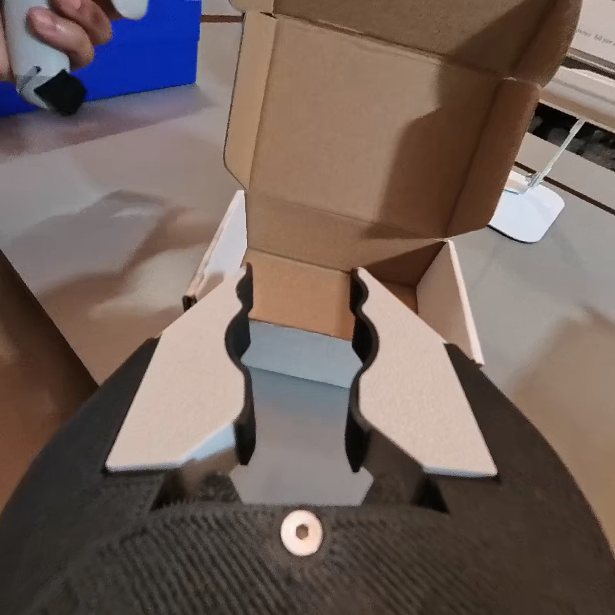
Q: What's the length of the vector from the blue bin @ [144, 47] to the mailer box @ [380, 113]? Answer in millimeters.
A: 348mm
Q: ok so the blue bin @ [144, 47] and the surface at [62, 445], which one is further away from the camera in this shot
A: the blue bin @ [144, 47]
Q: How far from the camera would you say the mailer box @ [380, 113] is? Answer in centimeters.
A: 20.0cm
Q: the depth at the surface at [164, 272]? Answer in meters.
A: 0.243m
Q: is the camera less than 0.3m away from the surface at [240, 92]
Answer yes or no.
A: yes
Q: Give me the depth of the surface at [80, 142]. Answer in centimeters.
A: 32.5cm
